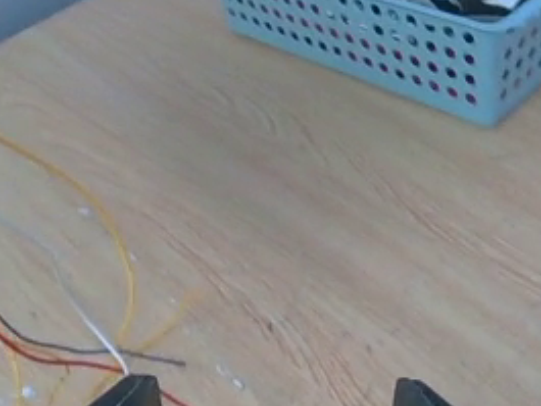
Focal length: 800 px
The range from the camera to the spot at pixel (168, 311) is 479 millimeters.
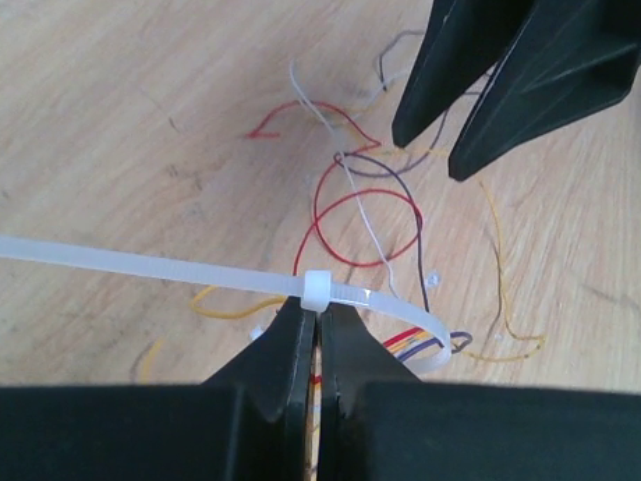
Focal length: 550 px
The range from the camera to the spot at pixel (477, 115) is 193 millimeters.
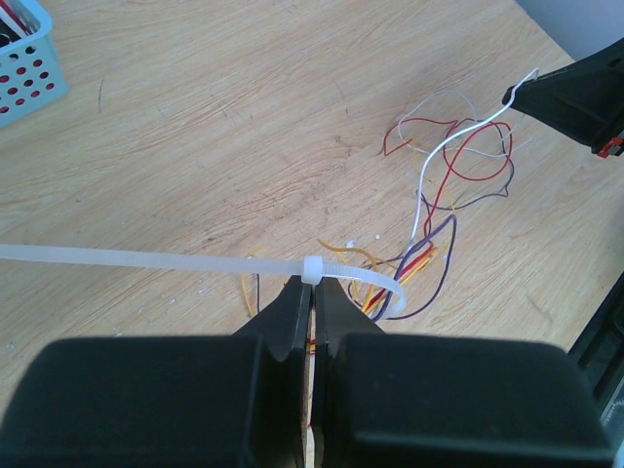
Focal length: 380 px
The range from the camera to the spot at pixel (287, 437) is 63 millimeters.
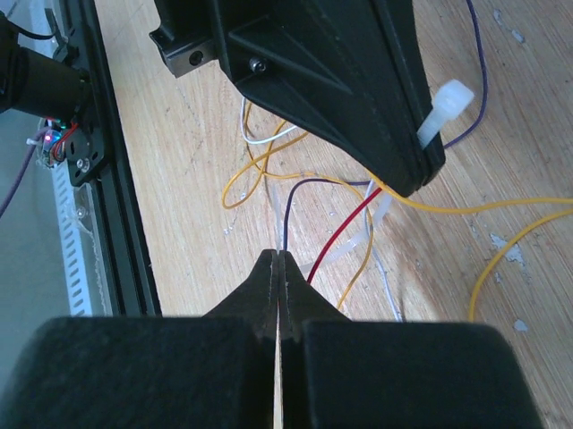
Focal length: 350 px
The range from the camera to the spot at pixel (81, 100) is 375 millimeters.
